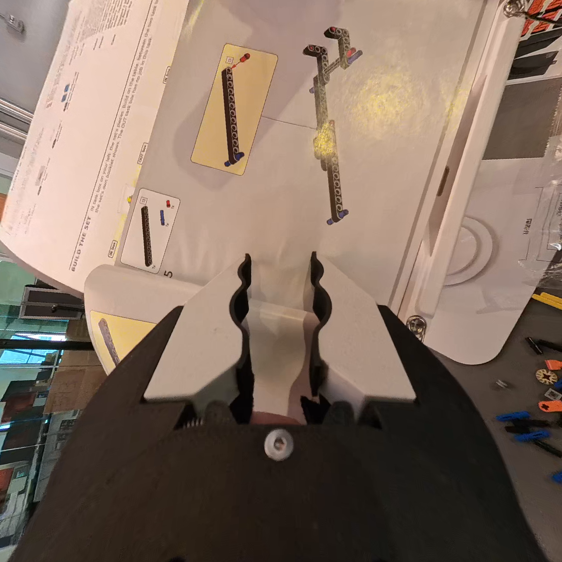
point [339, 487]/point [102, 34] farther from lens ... Point [102, 34].
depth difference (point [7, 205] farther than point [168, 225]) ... 90 millimetres.
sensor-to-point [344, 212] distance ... 151 millimetres.
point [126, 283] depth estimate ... 144 millimetres.
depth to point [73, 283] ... 179 millimetres.
